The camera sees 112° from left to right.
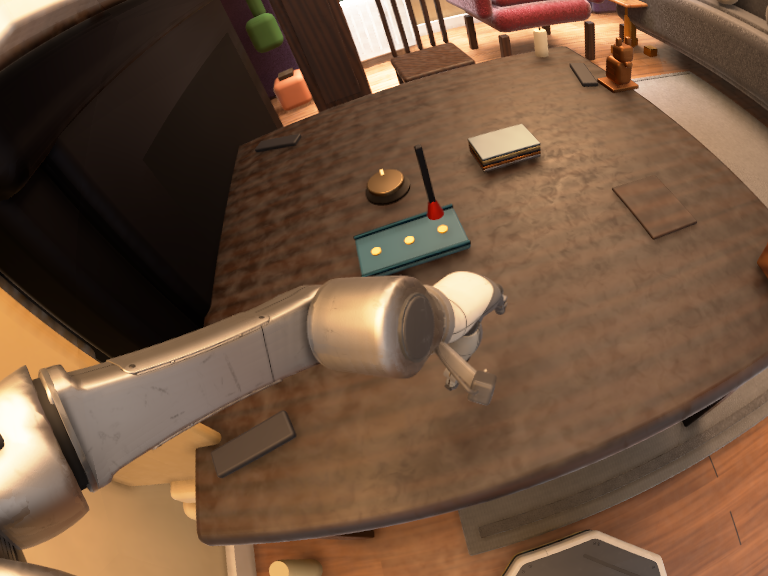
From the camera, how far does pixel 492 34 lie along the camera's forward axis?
3334 mm

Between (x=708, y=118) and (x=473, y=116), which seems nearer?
(x=473, y=116)

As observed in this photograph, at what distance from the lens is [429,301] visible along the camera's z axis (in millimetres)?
299

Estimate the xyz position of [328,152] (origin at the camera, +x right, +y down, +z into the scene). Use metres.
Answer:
(-0.163, -0.399, 1.101)

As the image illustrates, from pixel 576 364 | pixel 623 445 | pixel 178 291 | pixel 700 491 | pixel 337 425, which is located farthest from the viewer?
pixel 700 491

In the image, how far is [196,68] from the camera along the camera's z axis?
1.084 m

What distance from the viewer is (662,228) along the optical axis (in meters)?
0.630

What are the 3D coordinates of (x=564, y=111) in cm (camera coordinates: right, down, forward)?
(50.1, -49.0, 93.5)

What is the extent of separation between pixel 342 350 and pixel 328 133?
1.061 metres

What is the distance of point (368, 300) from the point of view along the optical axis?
26.2 centimetres

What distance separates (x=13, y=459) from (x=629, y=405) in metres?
0.658

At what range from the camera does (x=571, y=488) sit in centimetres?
105.3

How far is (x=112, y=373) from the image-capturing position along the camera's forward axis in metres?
0.173

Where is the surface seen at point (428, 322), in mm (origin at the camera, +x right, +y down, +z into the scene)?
(33, 25, 285)

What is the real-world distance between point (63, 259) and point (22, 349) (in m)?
0.210

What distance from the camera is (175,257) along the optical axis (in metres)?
0.763

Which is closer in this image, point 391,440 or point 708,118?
point 391,440

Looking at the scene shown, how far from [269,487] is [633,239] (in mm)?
792

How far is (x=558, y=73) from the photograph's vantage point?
1071 mm

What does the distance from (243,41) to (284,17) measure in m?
1.495

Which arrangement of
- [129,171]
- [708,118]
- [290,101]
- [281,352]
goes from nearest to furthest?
1. [281,352]
2. [129,171]
3. [708,118]
4. [290,101]

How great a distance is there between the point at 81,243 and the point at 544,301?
0.814m

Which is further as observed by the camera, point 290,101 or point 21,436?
point 290,101
